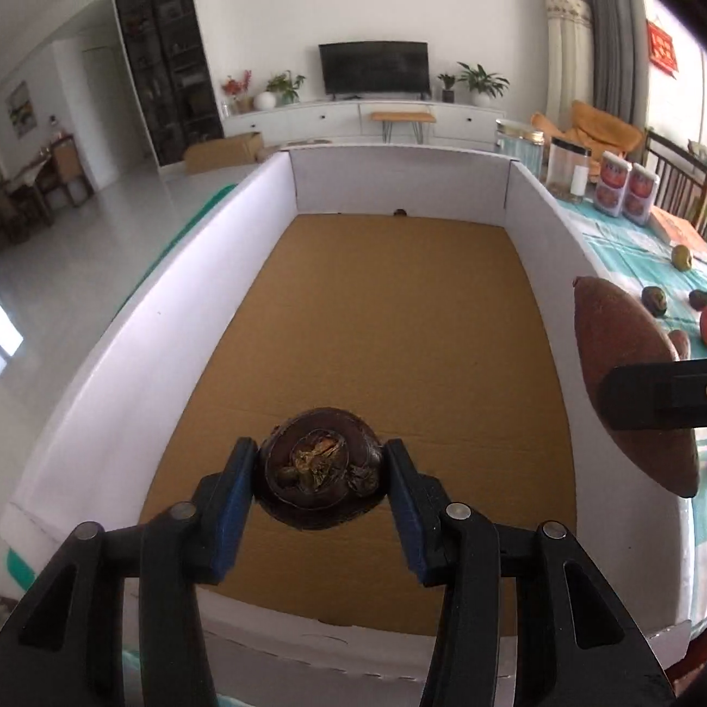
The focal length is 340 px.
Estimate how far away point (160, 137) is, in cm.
243.1
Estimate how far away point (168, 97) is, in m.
2.11
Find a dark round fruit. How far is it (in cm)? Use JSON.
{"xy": [320, 475], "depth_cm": 9.9}
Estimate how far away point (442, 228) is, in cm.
37.1
